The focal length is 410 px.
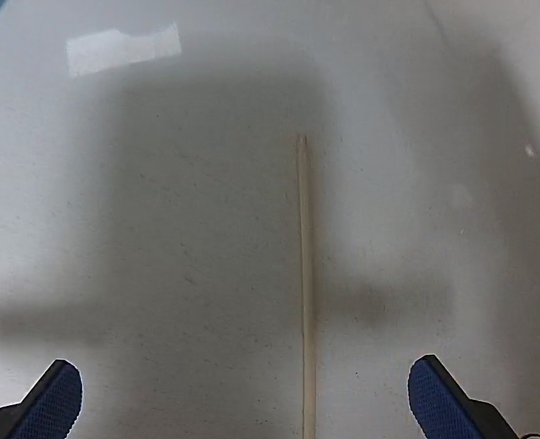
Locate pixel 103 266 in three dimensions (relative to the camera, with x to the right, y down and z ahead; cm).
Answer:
(-6.3, 1.7, 14.4)

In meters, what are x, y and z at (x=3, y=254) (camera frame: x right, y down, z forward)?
(-0.105, 0.012, 0.137)

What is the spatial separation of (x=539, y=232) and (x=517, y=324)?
5.4cm

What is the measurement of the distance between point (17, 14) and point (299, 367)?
0.723ft

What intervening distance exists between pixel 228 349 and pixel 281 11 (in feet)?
0.536

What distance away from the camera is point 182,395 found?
0.451 feet

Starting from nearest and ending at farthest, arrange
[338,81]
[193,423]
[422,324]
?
[193,423]
[422,324]
[338,81]

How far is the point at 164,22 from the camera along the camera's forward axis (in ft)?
0.583

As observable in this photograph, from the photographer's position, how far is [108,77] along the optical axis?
16.5 centimetres

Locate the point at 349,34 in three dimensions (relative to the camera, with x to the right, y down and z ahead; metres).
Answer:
(0.042, -0.096, 0.196)

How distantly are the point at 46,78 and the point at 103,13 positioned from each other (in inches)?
1.77

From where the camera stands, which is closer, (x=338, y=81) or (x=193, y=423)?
(x=193, y=423)

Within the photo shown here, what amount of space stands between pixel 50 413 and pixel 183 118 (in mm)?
124

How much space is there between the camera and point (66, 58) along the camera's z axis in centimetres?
16.4

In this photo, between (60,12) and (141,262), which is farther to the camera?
(60,12)

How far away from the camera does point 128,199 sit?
0.501 feet

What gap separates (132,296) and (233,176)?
0.061 metres

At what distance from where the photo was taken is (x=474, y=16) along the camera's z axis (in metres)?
0.226

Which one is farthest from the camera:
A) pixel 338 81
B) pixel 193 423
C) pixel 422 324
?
pixel 338 81

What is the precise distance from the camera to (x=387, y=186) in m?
0.175

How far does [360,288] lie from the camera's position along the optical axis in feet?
0.528

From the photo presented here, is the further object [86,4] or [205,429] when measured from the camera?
[86,4]

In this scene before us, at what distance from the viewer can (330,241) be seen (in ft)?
0.537
